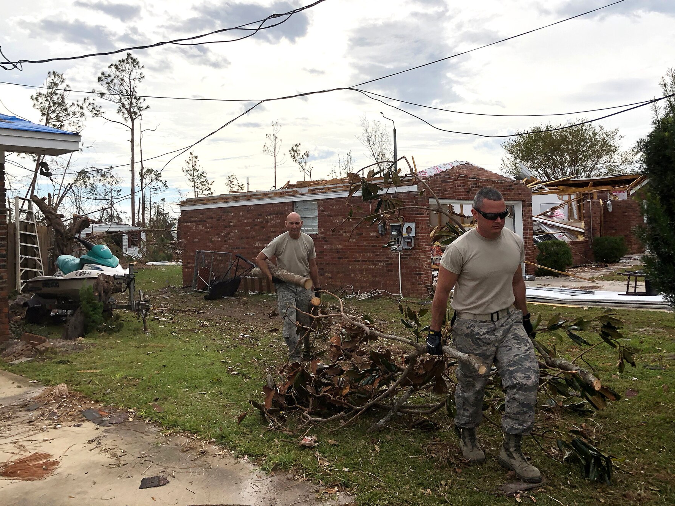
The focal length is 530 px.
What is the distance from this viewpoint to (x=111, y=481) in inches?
139

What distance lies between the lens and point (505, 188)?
52.0ft

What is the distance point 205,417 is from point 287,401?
724mm

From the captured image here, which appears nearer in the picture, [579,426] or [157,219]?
[579,426]

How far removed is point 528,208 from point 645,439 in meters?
13.4

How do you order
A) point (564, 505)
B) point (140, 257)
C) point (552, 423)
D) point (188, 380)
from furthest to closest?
point (140, 257) → point (188, 380) → point (552, 423) → point (564, 505)

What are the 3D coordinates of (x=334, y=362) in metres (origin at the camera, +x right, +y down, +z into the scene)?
(-0.02, 0.99, 4.83)

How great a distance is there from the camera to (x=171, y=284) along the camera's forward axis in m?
18.3

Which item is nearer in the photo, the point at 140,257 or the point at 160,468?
the point at 160,468

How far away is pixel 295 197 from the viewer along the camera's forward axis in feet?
50.2

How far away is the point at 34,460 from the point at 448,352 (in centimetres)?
303

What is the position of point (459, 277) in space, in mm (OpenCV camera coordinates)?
(835, 169, 3650)

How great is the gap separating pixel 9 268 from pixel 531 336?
777 cm

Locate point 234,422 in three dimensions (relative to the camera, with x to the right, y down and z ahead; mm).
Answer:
(-877, 1445, 4573)

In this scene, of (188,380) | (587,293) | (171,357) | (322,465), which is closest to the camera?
(322,465)

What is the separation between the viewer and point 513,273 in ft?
11.8

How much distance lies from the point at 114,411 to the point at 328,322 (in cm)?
224

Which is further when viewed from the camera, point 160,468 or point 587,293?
point 587,293

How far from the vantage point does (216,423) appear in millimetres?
4529

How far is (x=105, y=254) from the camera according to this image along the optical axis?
943 centimetres

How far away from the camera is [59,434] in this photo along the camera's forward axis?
4334 mm

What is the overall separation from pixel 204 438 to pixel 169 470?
0.57m

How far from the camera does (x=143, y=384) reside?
18.7 ft
